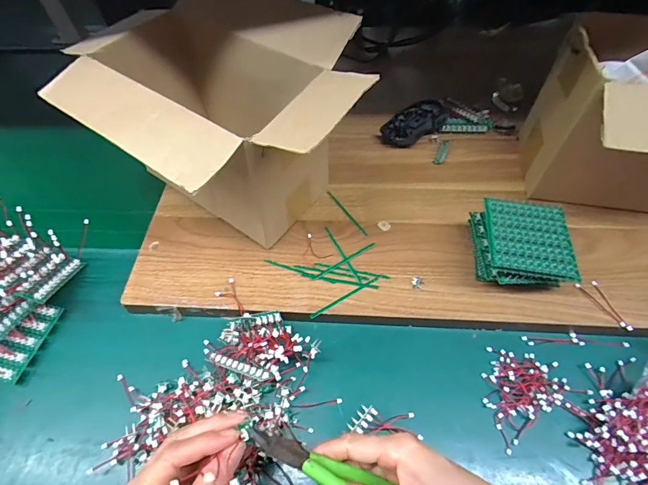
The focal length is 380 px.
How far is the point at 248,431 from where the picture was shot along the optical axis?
267 mm

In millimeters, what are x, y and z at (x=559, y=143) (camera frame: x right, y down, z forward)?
(260, -110, 416)

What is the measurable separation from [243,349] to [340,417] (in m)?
0.12

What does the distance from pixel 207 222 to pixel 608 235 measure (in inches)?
19.02

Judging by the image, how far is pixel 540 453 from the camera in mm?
351

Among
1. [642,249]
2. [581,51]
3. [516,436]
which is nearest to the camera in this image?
[516,436]

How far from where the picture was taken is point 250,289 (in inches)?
16.73

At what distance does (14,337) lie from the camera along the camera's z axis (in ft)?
1.35

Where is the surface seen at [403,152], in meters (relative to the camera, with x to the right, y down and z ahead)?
(0.113, -0.128, 0.534)

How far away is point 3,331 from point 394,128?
0.54 m

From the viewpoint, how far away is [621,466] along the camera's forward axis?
13.08 inches

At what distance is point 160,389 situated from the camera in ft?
1.28

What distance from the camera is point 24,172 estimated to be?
6.669 ft

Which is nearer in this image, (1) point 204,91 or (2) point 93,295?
(2) point 93,295

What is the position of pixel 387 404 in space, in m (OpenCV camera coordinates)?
(0.062, 0.159, 0.370)

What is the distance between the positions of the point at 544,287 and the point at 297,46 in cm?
36.8

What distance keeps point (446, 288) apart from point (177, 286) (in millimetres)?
303

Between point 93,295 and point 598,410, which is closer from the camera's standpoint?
point 598,410

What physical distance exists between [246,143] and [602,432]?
413 millimetres

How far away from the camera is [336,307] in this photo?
1.347 ft

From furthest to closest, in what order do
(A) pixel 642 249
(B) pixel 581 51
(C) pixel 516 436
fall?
(A) pixel 642 249
(B) pixel 581 51
(C) pixel 516 436

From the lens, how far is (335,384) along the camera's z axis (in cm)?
38.9

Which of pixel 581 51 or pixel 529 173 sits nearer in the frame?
pixel 581 51
